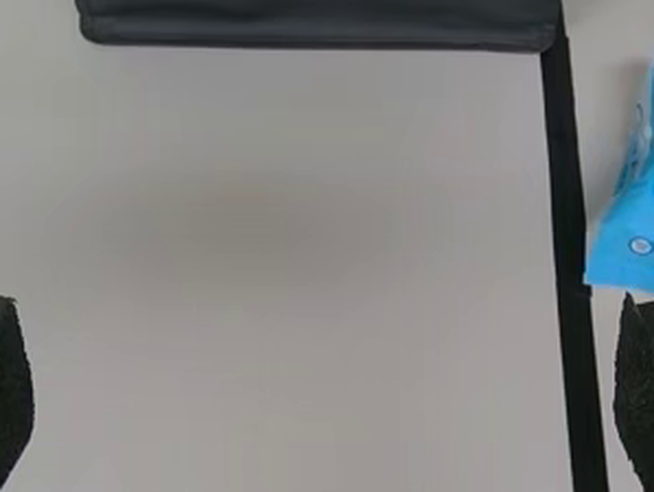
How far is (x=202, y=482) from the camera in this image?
43.3 cm

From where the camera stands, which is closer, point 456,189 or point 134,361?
point 134,361

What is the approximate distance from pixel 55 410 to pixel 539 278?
0.880 feet

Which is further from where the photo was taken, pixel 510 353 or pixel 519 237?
pixel 519 237

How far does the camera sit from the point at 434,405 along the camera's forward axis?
0.44 m

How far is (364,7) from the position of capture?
1.737 ft

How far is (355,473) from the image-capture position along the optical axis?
0.43 m

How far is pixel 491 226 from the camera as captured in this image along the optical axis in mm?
490

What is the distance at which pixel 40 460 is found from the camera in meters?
0.44

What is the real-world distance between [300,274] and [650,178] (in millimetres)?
195

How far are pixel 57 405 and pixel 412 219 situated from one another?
21.7cm

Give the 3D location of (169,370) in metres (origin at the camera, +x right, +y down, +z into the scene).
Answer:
(-0.083, 0.066, 0.461)

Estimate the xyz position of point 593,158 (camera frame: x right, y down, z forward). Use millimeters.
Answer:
(160, -52, 508)

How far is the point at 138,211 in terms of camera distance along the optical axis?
0.51 metres

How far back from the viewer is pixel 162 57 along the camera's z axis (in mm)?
554

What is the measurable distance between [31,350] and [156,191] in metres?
0.11

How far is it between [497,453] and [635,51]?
0.28m

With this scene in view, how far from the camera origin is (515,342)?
0.46 meters

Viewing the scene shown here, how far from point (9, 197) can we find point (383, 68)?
9.34 inches

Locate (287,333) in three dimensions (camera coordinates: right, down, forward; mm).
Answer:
(-21, 47, 467)
